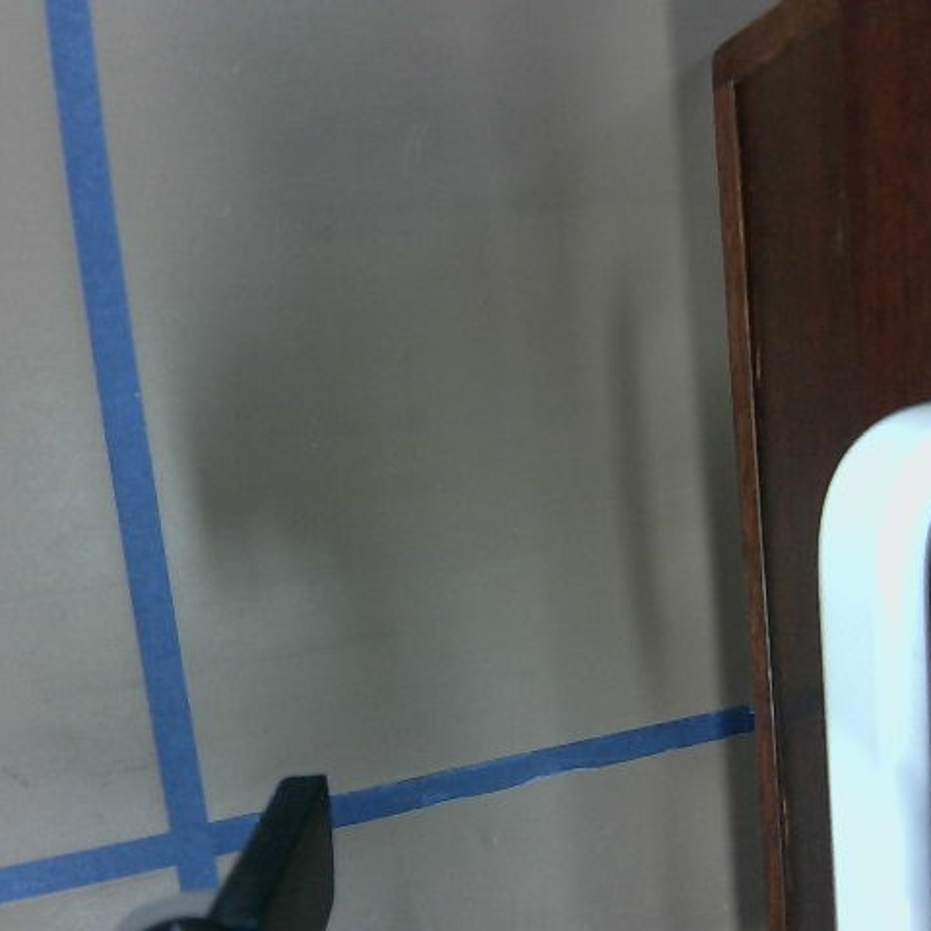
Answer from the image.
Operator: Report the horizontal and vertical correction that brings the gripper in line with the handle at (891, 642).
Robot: 4 centimetres to the right, then 3 centimetres up
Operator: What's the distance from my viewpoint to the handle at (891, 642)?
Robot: 13 centimetres
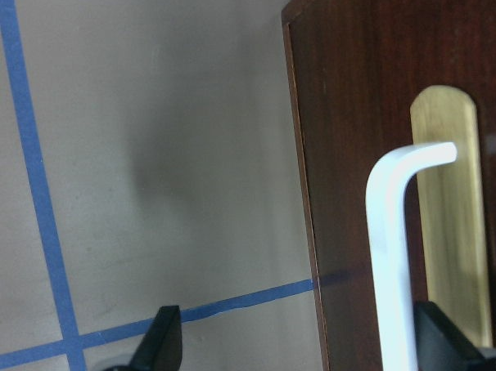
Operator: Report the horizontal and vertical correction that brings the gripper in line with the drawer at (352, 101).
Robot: 3 centimetres to the right, then 9 centimetres up
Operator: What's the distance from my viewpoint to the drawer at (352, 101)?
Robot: 20 centimetres
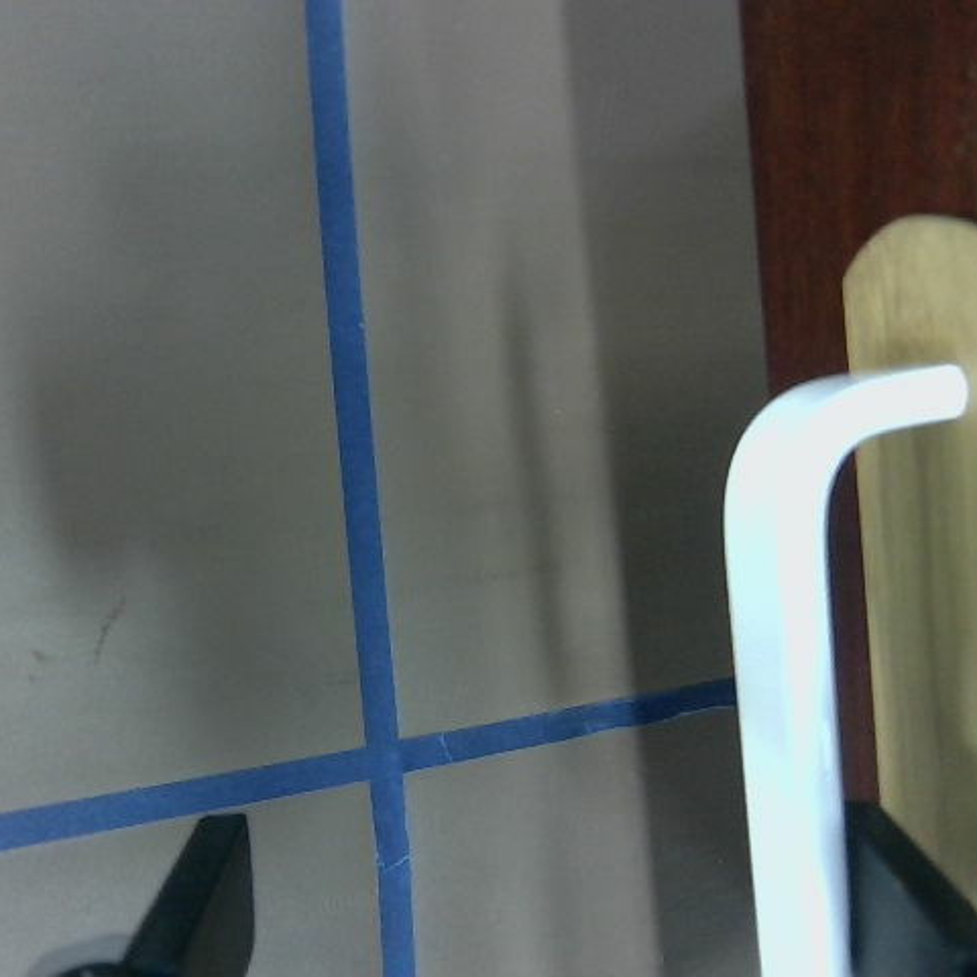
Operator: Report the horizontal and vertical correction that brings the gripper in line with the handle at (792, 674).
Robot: 3 centimetres to the right, then 4 centimetres up
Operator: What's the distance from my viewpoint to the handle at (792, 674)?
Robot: 13 centimetres
